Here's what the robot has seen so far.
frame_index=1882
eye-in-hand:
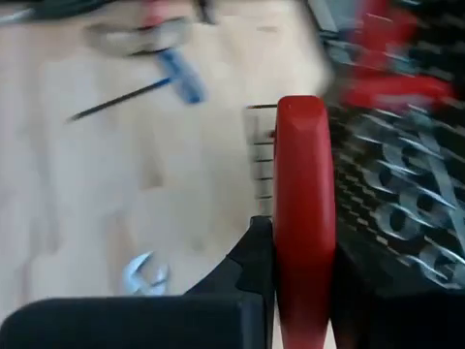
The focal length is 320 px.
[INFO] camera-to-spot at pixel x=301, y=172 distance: 7.4 cm
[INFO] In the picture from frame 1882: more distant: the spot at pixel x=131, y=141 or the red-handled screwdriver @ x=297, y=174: The spot at pixel x=131, y=141
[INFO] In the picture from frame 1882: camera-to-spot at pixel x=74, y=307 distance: 3.6 cm
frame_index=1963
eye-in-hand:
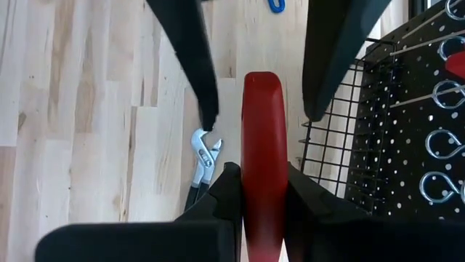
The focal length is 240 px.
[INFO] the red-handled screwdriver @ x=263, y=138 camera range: 7.6 cm
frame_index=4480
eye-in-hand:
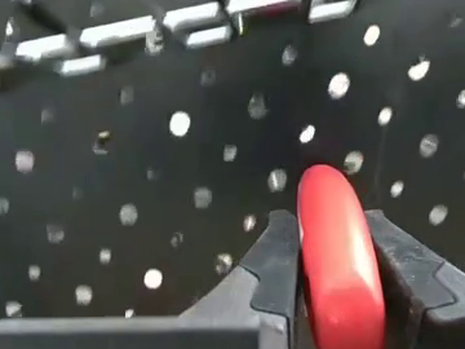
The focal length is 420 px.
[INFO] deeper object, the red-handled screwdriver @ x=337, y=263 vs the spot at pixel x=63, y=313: The spot at pixel x=63, y=313
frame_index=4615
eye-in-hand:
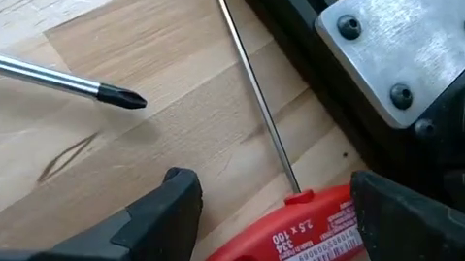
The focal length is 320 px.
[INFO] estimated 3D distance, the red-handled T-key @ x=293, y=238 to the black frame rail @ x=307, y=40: 7.1 cm
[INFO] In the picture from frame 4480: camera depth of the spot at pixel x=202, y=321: 3.7 cm
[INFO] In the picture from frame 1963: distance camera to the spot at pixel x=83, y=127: 38.2 cm
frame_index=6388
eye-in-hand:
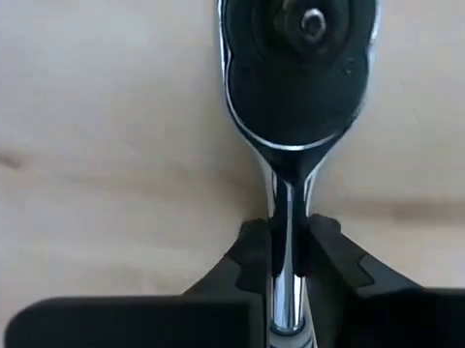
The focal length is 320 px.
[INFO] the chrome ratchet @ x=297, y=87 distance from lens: 7.5 cm
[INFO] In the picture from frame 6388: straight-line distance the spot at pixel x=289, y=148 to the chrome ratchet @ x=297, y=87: 1.5 cm
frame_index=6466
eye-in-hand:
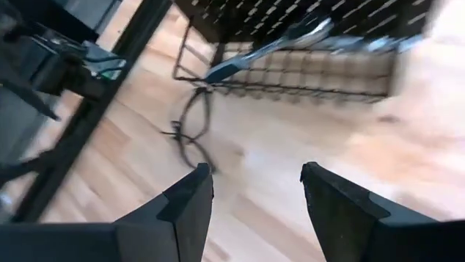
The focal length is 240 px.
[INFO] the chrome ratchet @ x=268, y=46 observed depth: 29.6 cm
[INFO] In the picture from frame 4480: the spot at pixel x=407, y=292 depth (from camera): 6.2 cm
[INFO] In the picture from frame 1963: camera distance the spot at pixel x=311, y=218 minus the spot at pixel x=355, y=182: -30.2 cm
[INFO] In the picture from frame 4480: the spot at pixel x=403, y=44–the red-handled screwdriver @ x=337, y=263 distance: 9.6 cm
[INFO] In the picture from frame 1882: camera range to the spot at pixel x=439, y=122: 20.9 cm
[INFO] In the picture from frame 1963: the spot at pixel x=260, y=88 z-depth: 7.6 cm
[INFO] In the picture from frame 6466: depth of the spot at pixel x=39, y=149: 59.1 cm
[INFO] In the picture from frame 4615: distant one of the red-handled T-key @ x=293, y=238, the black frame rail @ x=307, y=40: The black frame rail
